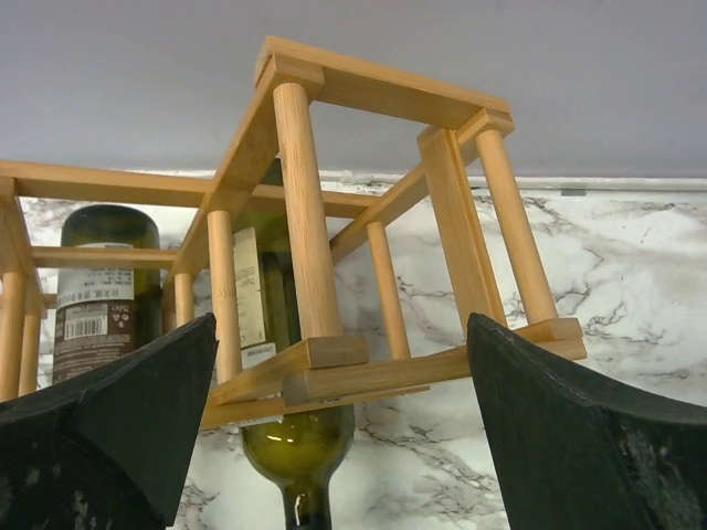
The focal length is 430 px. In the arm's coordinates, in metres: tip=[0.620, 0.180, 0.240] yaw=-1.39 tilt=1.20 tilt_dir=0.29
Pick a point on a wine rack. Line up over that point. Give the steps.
Wine rack: at (325, 370)
Spot straight below the gripper: (339, 324)
Offset right in the image: about 0.001 m
Offset up in the image: about -0.017 m
Image right, in the arm's axes = (cos(yaw), sin(yaw)) = (cos(-1.39), sin(-1.39)) = (0.180, -0.984)
Image up, in the arm's axes = (-sin(yaw), cos(yaw)) = (0.984, 0.180)
Move = offset right * image right + offset up * image up = 0.001 * (0.180, -0.984) + (-0.017) * (0.984, 0.180) = (-0.017, -0.004) m
Goal = tip + move = (0.620, 0.180) + (-0.017, -0.004) = (0.603, 0.176) m
Length of the move = sqrt((-0.017)^2 + (-0.004)^2) = 0.017 m
Lined up already (within 0.02 m)? 0.017 < 0.02, so yes
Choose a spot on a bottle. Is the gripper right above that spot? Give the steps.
Bottle: at (108, 315)
Spot straight below the gripper: (339, 324)
Offset right in the image: about -0.217 m
Offset up in the image: about 0.040 m
Image right, in the arm's axes = (cos(yaw), sin(yaw)) = (cos(-1.39), sin(-1.39)) = (0.180, -0.984)
Image up, in the arm's axes = (-sin(yaw), cos(yaw)) = (0.984, 0.180)
Move = offset right * image right + offset up * image up = -0.217 * (0.180, -0.984) + 0.040 * (0.984, 0.180) = (0.000, 0.221) m
Goal = tip + move = (0.620, 0.180) + (0.000, 0.221) = (0.620, 0.401) m
Length of the move = sqrt(0.000^2 + 0.221^2) = 0.221 m
Lined up (within 0.02 m)? 0.221 >= 0.02, so no
